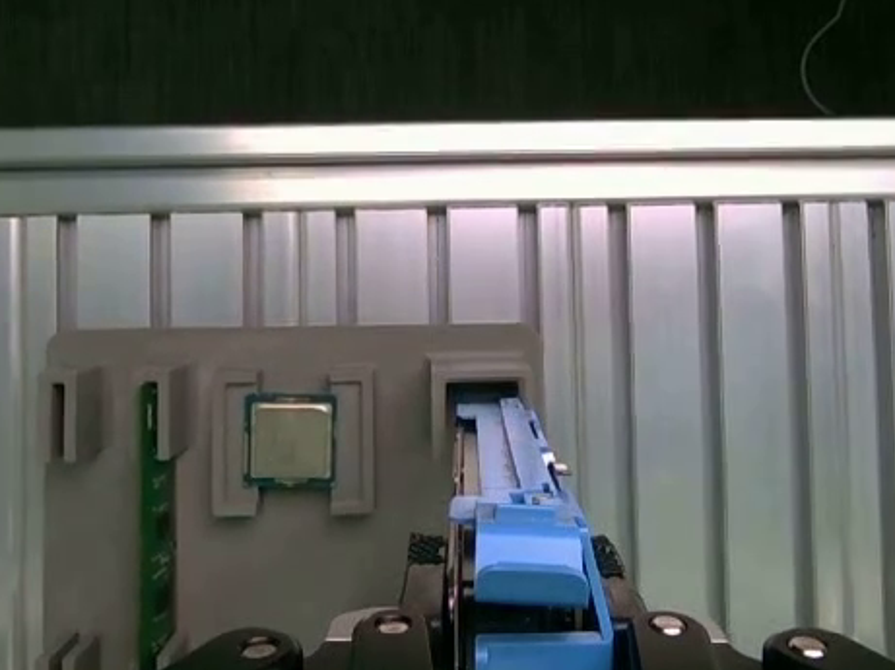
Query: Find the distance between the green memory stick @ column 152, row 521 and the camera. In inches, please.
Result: 11.7
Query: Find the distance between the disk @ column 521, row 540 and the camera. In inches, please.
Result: 5.1
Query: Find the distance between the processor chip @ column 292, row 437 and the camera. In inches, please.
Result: 12.1
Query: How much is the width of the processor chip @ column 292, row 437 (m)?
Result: 0.037
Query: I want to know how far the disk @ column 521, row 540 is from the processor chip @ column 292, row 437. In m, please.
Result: 0.197
